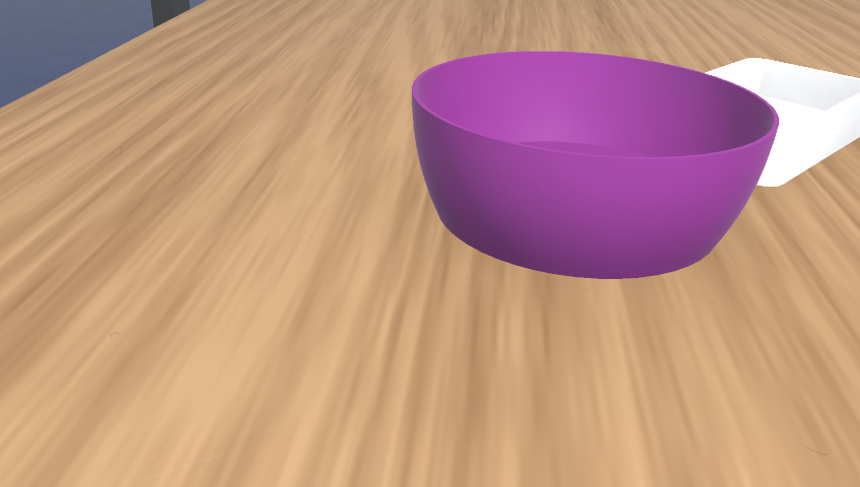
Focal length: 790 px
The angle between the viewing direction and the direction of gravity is 63 deg.
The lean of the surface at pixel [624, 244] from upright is 17 deg.
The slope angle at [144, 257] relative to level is 0 deg.
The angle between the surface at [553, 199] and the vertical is 9 deg.
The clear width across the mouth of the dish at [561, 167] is 0.121 meters.
